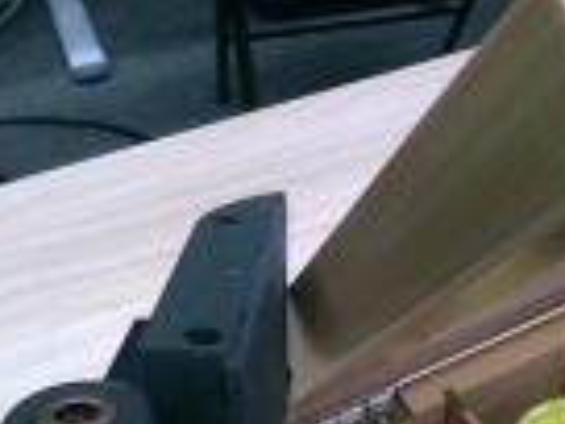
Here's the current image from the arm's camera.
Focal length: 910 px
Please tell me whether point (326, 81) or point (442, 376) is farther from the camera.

Point (326, 81), it's more distant.

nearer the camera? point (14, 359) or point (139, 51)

Point (14, 359), it seems.

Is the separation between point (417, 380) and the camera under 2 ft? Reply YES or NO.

YES

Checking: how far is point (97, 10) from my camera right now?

Point (97, 10) sits about 6.7 ft away.

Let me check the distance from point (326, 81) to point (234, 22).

Somewhere around 1.6 ft.

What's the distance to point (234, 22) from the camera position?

I'd say 4.1 ft.

